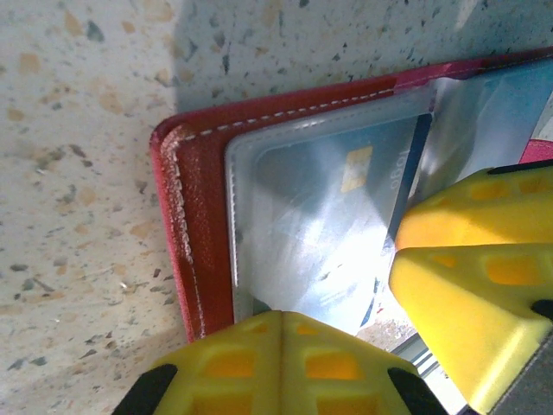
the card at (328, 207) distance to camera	8.7 cm
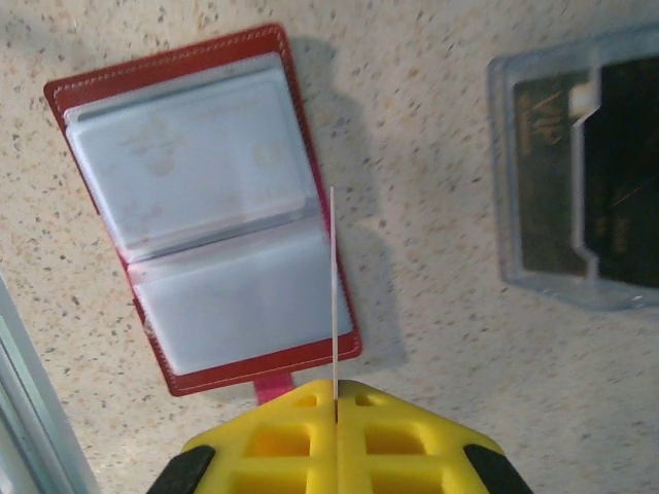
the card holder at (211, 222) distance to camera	18.1 cm
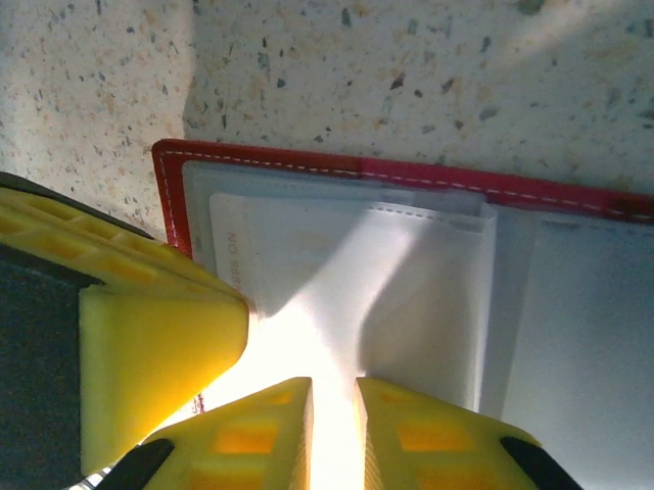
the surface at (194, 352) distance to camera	8.3 cm
